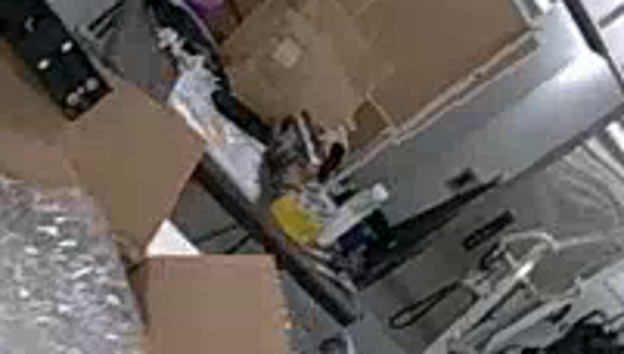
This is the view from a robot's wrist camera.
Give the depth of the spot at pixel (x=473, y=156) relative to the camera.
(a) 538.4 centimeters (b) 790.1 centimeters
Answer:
a
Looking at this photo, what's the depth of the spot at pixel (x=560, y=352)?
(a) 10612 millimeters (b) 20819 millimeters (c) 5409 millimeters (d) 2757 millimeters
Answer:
d
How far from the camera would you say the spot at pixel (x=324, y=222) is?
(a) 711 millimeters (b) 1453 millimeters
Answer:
b
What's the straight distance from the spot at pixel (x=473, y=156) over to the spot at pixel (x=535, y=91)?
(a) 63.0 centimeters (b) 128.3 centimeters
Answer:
a
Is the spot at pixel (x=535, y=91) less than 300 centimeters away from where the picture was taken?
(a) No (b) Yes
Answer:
a
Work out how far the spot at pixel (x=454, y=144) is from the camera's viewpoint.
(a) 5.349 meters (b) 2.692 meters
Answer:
a
